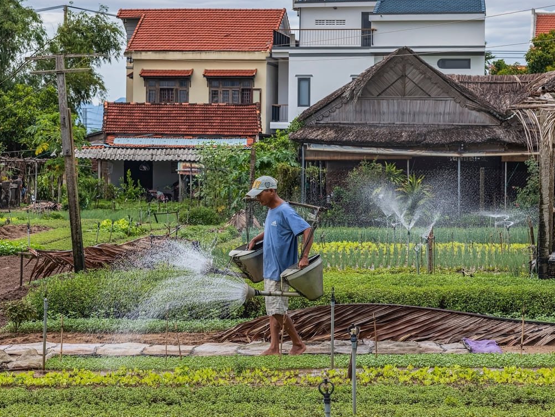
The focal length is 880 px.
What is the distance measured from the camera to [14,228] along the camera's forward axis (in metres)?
24.4

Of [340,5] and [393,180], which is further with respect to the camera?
[340,5]

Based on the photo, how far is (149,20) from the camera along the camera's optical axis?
45.2m

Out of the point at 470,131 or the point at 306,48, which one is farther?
the point at 306,48

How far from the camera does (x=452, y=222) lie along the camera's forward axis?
2320cm

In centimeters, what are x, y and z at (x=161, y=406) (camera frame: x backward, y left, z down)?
(-726, 96, 163)

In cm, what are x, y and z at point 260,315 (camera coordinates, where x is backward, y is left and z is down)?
(-1155, 23, 140)

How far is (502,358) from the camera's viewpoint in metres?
9.27

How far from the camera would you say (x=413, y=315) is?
10891mm

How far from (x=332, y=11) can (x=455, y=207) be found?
879 inches

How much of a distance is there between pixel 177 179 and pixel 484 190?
1389 cm

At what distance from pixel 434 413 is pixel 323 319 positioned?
3.85 meters

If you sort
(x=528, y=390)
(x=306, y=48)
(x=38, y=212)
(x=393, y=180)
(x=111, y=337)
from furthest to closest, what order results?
(x=306, y=48), (x=38, y=212), (x=393, y=180), (x=111, y=337), (x=528, y=390)

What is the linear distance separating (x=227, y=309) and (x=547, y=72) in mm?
21551

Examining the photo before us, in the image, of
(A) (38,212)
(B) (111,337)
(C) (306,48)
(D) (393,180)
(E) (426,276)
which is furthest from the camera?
(C) (306,48)

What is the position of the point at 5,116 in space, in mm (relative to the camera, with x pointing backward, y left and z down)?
(-39365, 12349, -4152)

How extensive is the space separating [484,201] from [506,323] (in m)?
16.6

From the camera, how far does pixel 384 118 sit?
28.3 m

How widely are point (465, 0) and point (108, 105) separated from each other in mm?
19465

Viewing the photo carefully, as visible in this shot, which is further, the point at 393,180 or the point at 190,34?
the point at 190,34

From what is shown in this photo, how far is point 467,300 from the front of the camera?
472 inches

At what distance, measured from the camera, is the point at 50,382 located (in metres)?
8.28

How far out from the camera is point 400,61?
1104 inches
